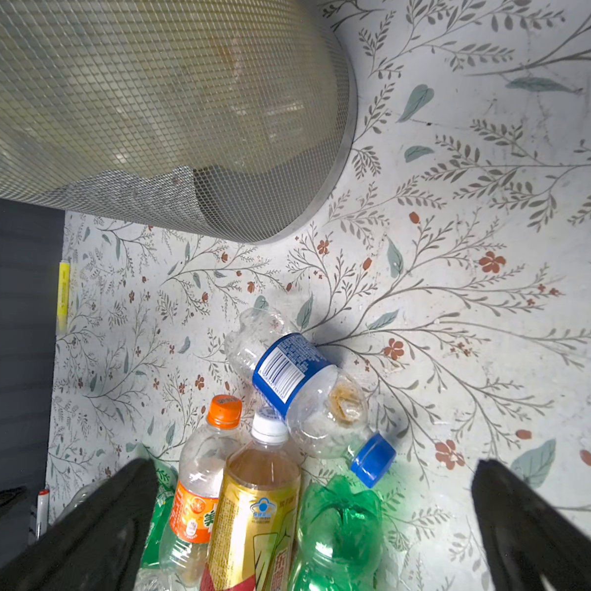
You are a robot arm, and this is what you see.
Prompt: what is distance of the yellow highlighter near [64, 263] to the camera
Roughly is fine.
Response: The depth is 64 cm.

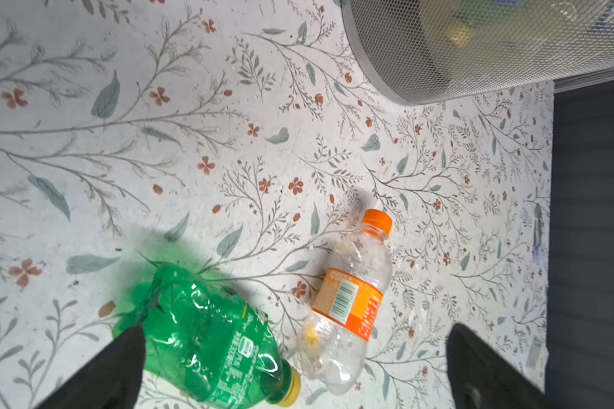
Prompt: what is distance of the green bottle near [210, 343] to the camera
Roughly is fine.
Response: The depth is 21 cm.

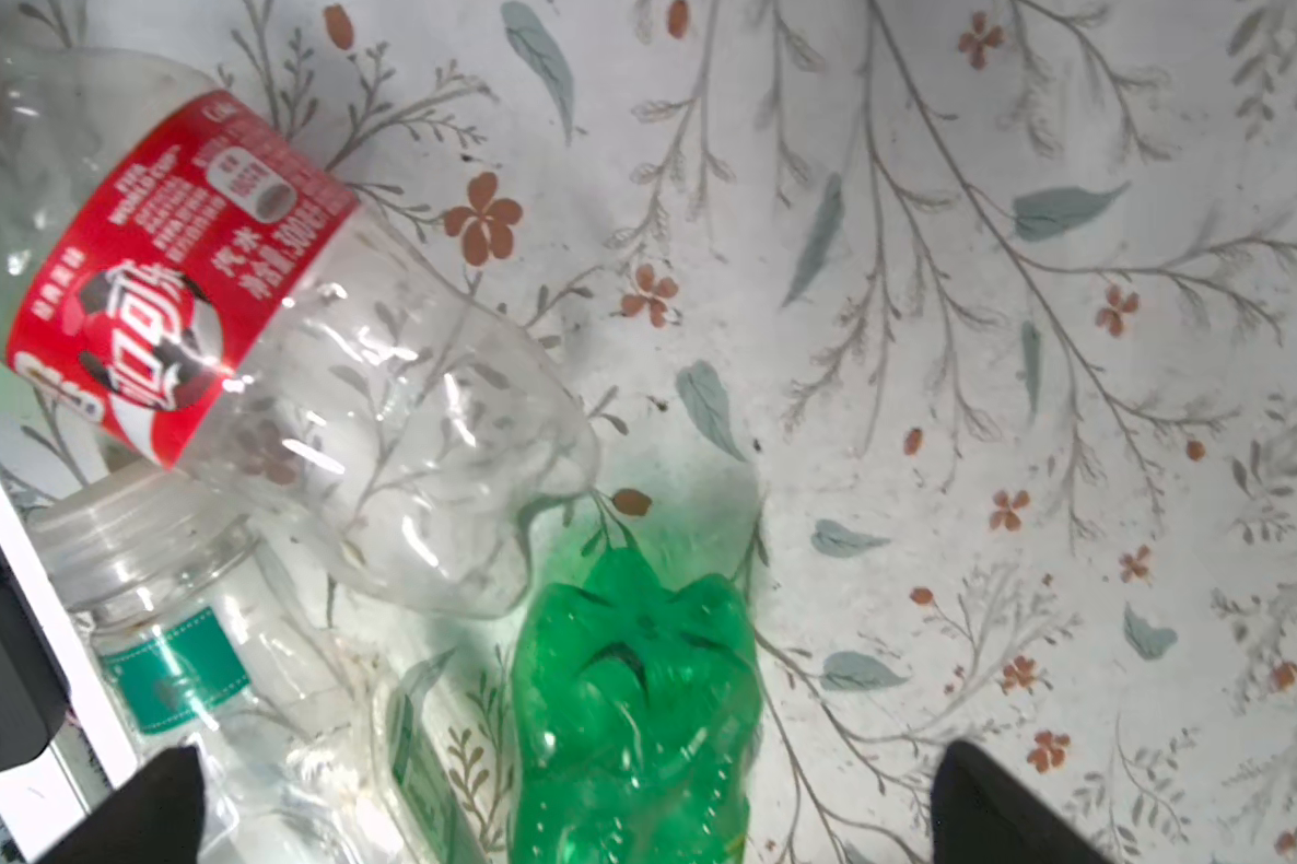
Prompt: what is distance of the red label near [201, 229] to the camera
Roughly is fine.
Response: The depth is 12 cm.

